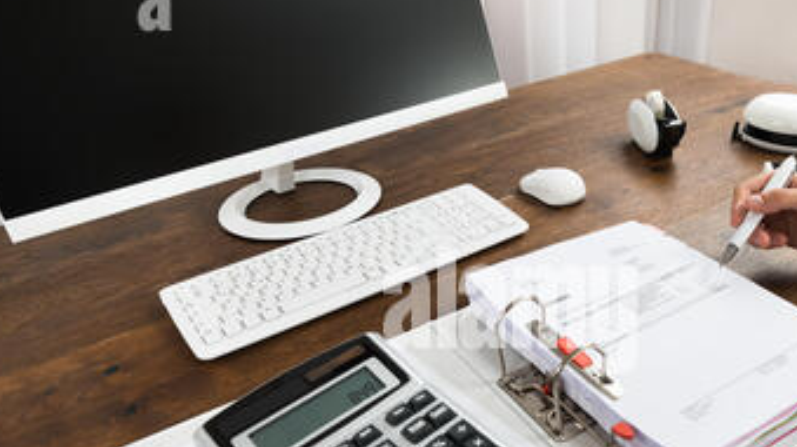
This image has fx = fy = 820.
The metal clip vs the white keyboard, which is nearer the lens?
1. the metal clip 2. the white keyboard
1
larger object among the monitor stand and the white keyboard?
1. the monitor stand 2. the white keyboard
2
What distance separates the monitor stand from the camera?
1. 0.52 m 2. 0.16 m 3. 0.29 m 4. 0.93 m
4
